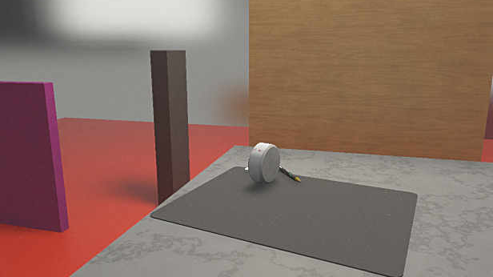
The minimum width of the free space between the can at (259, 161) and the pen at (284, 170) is 0.028m.
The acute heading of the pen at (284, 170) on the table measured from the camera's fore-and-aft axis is 21 deg.
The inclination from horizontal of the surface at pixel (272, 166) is 90 deg.
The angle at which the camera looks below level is 13 deg.
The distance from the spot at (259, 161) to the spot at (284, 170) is 0.118m.
